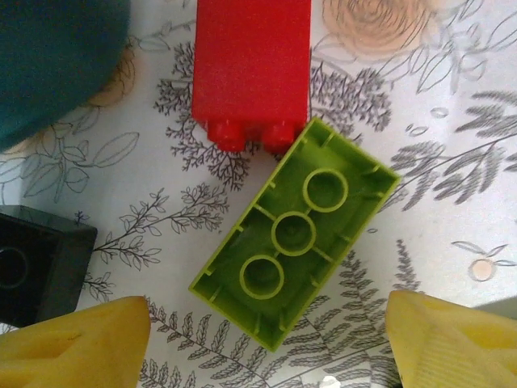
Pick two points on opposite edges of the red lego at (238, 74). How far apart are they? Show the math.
Real size ≈ 3.2 cm
Endpoints: (193, 73), (309, 77)
Size in the image = sqrt((309 - 193)^2 + (77 - 73)^2) = 116 px
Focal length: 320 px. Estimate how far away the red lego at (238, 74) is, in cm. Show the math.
Depth = focal length * real size / size in the image = 320 * 3.2 / 116 = 8.8 cm
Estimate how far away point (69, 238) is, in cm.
9.8
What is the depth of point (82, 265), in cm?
11.0
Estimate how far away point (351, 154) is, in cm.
9.4
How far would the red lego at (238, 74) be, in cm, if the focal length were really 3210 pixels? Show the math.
Depth = focal length * real size / size in the image = 3210 * 3.2 / 116 = 88.6 cm
